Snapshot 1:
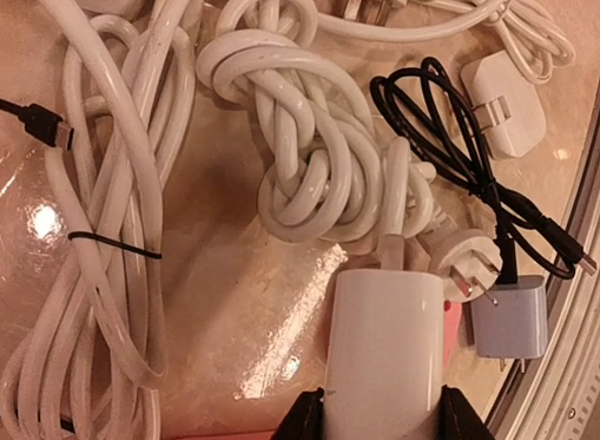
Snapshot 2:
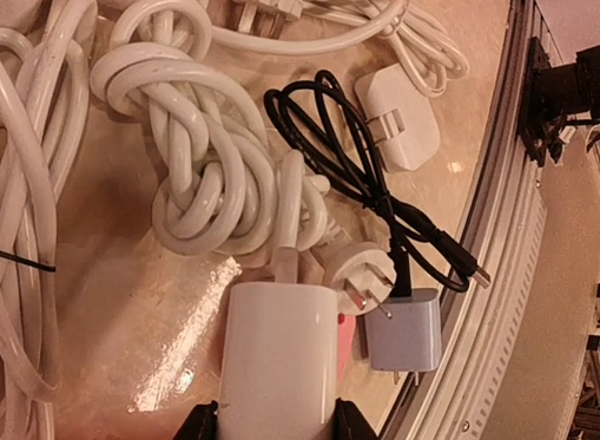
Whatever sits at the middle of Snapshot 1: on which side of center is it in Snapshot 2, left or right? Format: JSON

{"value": "left"}

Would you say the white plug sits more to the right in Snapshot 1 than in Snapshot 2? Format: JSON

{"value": "yes"}

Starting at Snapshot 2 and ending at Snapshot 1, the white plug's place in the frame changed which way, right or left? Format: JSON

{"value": "right"}

